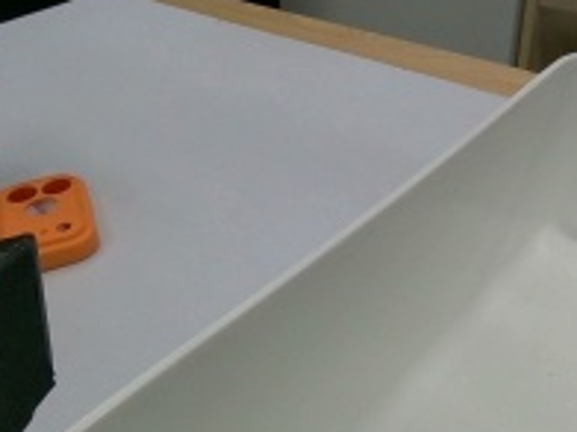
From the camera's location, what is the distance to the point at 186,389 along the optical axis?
15.0cm

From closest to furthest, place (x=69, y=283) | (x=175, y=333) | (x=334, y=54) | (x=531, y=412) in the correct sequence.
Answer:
(x=531, y=412) < (x=175, y=333) < (x=69, y=283) < (x=334, y=54)

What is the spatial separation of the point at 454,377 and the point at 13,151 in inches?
12.85

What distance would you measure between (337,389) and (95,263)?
0.551 feet

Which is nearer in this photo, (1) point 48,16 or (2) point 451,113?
(2) point 451,113

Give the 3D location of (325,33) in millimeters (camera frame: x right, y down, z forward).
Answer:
(36, -176, 617)

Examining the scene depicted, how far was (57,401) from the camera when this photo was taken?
0.841 feet

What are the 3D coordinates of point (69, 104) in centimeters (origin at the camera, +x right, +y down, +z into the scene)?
(-16.6, -8.5, 48.8)

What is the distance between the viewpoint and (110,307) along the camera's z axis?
30.0 cm

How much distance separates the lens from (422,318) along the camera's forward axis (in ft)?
0.788

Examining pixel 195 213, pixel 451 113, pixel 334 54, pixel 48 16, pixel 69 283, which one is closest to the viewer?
pixel 69 283

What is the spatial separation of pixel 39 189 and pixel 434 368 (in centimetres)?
23.1

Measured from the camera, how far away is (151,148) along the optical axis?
0.422 meters

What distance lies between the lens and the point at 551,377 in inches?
9.58

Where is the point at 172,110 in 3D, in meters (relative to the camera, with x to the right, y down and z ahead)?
(-0.084, -0.077, 0.467)

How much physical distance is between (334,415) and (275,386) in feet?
0.137

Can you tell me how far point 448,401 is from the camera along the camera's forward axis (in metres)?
0.237

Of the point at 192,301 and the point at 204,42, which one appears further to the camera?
the point at 204,42

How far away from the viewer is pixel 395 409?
9.28 inches

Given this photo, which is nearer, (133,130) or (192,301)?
(192,301)

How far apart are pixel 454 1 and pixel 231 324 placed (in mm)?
1545

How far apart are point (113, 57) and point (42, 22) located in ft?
0.491

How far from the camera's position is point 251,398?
0.171 meters
